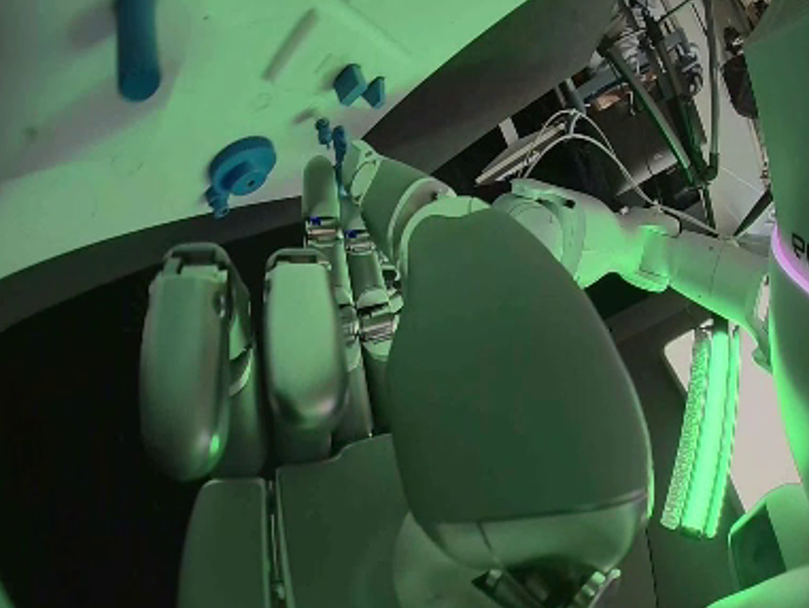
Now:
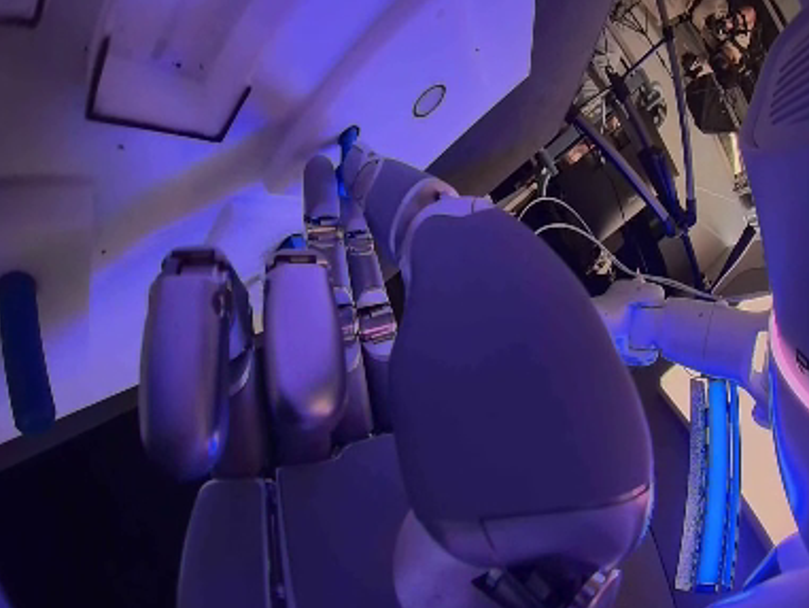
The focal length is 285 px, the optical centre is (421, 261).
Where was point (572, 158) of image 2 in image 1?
[602, 104]
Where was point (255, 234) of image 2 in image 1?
[325, 49]
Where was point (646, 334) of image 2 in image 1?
[658, 261]
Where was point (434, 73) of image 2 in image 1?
out of view
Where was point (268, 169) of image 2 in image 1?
out of view
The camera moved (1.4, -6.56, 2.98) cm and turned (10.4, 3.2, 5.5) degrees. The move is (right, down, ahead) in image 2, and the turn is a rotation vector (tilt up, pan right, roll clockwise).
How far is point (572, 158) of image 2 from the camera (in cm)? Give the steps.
Match in image 1: (602, 104)
Lens distortion: too large to triangulate
Depth ≈ 139.1 cm
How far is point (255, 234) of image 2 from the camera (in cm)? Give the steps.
Match in image 1: (325, 49)
Lens distortion: too large to triangulate
Depth ≈ 15.5 cm
